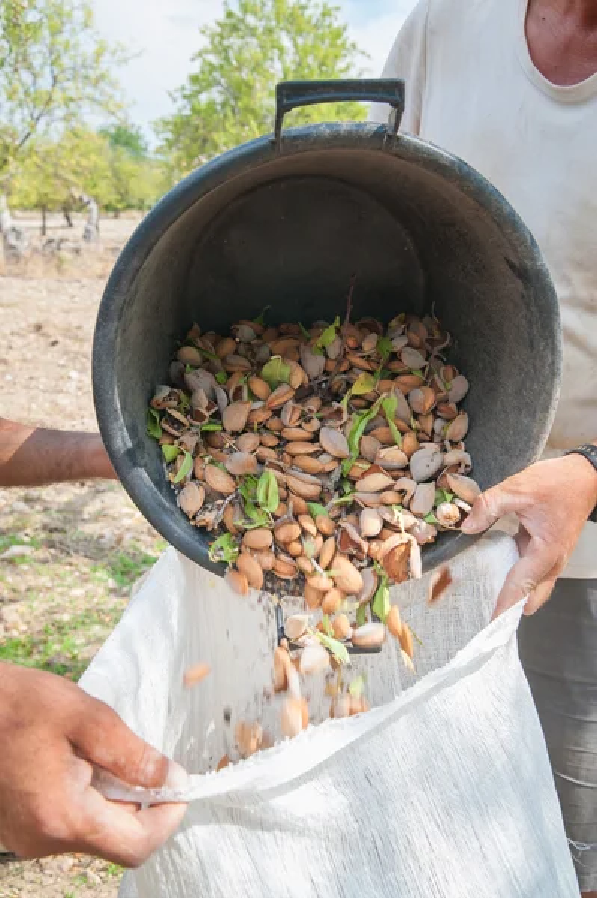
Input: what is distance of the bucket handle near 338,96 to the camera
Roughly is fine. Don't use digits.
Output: One hundred twenty-three centimetres.
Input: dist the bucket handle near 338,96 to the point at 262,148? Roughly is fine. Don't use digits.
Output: Nine centimetres.
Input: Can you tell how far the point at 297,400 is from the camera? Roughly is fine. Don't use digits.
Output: One hundred fifty-two centimetres.
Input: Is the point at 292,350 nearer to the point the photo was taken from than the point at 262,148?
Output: No.
